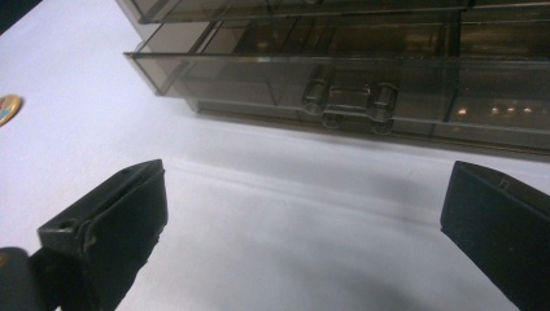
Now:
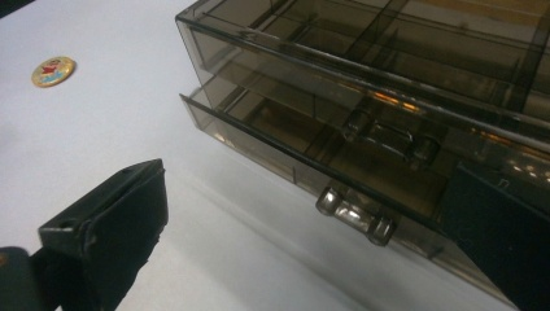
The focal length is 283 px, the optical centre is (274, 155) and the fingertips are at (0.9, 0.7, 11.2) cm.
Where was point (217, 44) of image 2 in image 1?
out of view
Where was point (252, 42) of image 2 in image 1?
out of view
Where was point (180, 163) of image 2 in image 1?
[155, 149]
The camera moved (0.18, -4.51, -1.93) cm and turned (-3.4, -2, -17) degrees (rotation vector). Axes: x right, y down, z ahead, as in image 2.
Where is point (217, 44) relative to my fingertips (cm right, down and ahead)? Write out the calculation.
Match in image 1: out of view, so can't triangulate
Estimated depth ≈ 13.6 cm
Right of the camera = (x - centre x) · depth / focal length = (217 - 274) · 13.6 / 283 = -2.7 cm
Down from the camera = (y - centre y) · depth / focal length = (44 - 155) · 13.6 / 283 = -5.3 cm
From the fingertips = (right, down, depth) - fingertips = (-2.7, -5.3, 13.6) - (0.9, 0.7, 11.2) = (-3.6, -6.0, 2.4) cm
Would closing now pinch that exact spot? no
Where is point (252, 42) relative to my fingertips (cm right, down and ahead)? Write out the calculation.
Match in image 1: out of view, so can't triangulate
Estimated depth ≈ 12.2 cm
Right of the camera = (x - centre x) · depth / focal length = (252 - 274) · 12.2 / 283 = -0.9 cm
Down from the camera = (y - centre y) · depth / focal length = (42 - 155) · 12.2 / 283 = -4.9 cm
From the fingertips = (right, down, depth) - fingertips = (-0.9, -4.9, 12.2) - (0.9, 0.7, 11.2) = (-1.8, -5.6, 1.0) cm
Would closing now pinch that exact spot? no
